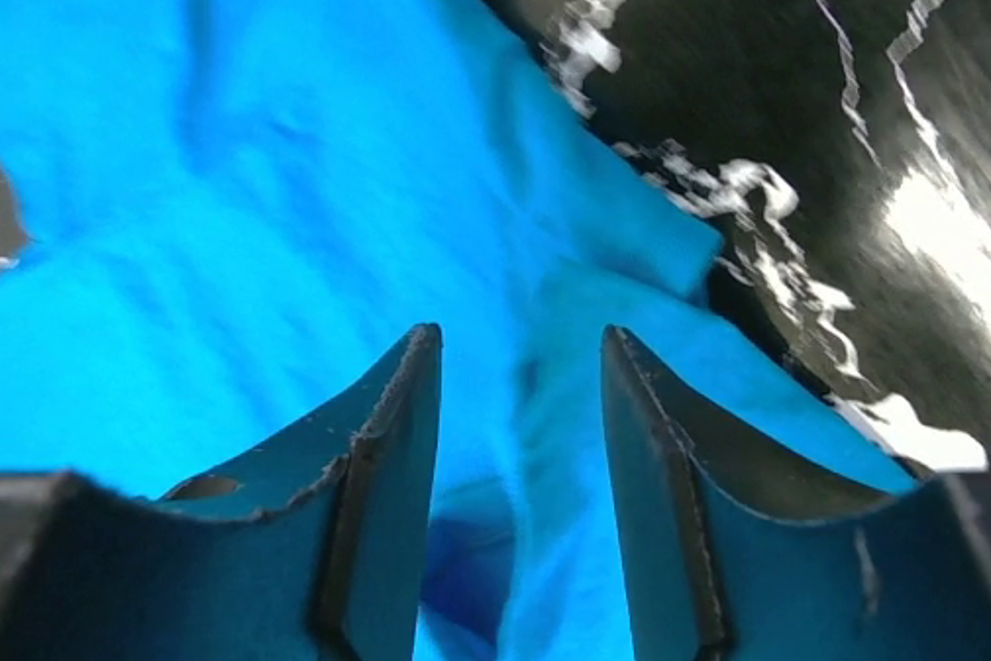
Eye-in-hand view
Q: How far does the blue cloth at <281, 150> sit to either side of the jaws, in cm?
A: 7.2 left
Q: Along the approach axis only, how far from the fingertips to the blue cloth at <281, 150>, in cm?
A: 9.0
